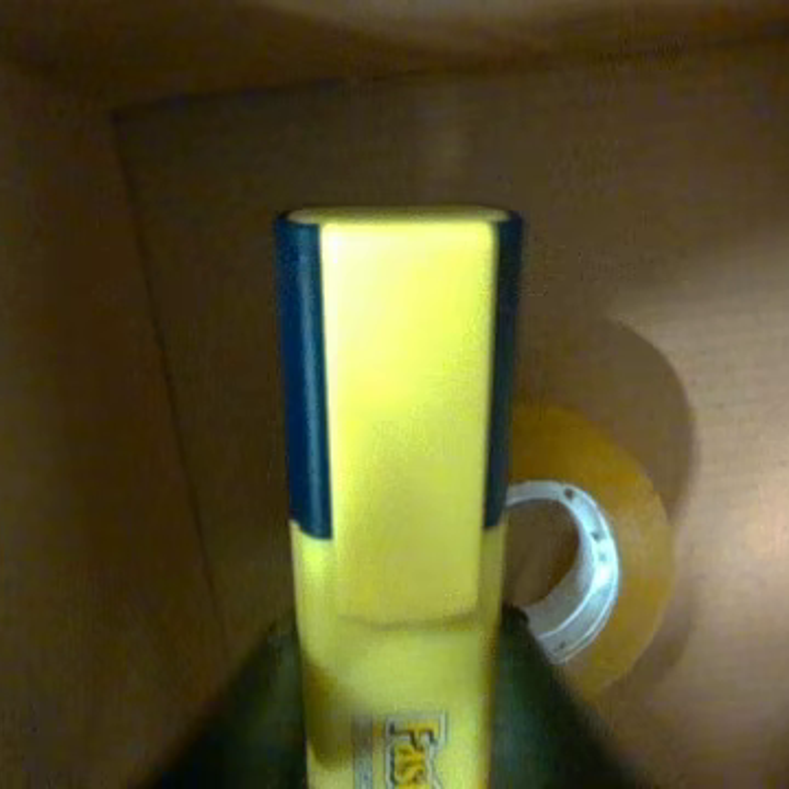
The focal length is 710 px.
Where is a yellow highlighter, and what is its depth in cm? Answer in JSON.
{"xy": [395, 275], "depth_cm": 6.3}
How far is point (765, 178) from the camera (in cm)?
13.5
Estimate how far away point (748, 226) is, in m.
0.137
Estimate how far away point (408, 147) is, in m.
0.131
